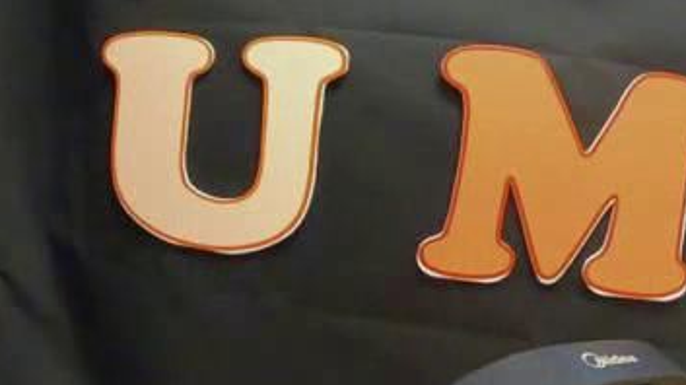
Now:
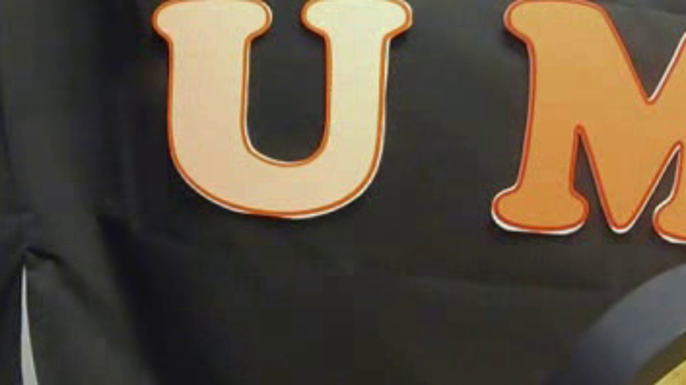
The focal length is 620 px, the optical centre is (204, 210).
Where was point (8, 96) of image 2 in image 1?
out of view
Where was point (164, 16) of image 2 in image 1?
[112, 50]
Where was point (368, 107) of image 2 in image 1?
[301, 150]
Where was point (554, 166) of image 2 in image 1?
[483, 215]
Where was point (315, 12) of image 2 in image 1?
[255, 54]
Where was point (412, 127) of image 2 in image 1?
[344, 171]
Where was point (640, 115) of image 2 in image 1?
[575, 167]
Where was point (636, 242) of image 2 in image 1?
[563, 293]
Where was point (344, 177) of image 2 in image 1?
[276, 217]
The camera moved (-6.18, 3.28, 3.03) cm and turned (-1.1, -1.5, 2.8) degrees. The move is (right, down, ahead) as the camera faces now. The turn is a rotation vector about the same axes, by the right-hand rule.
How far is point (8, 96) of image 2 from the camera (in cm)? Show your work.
Same point in image 1: out of view, so can't triangulate
Depth ≈ 88.7 cm
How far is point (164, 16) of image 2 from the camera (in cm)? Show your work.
Same point in image 1: (112, 50)
Lens distortion: too large to triangulate
Depth ≈ 80.7 cm
